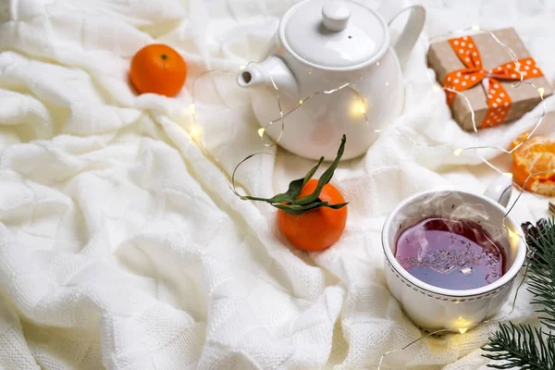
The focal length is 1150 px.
From the teapot spout located at (269, 76) to the red tea in mug located at (450, 253) it is 19.0cm.
The tangerine located at (315, 220) has a width of 5.1cm.
